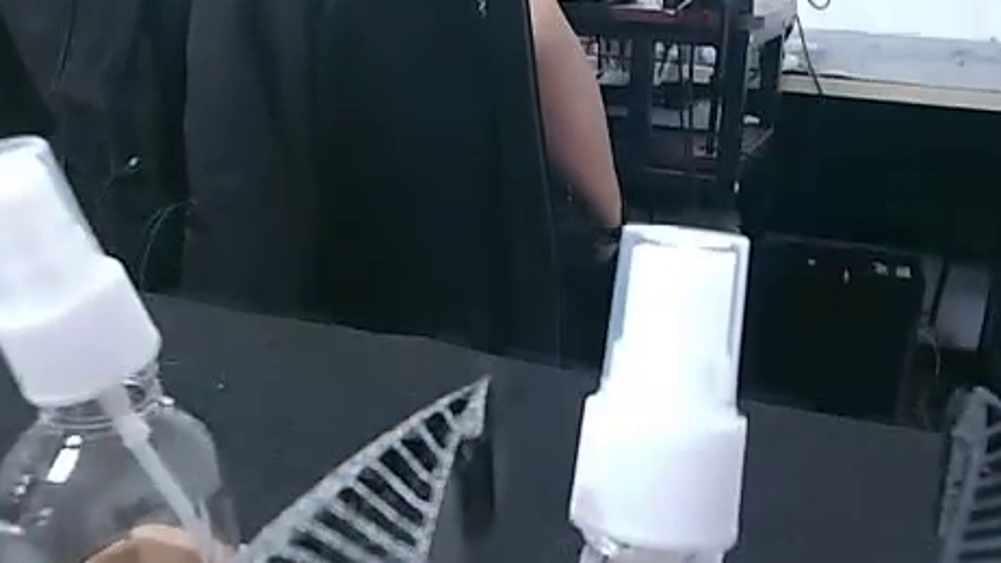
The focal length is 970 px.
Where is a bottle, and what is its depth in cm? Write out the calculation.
Location: (115, 460)
Edge pixels: (7, 139), (119, 539)
Size in pixels = sqrt((119 - 7)^2 + (539 - 139)^2) = 415 px
True size: about 6.9 cm
Depth = focal length * true size / size in pixels = 970 * 6.9 / 415 = 16.1 cm
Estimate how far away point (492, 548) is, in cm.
28.4
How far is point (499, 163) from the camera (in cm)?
57.9
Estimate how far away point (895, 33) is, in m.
1.801
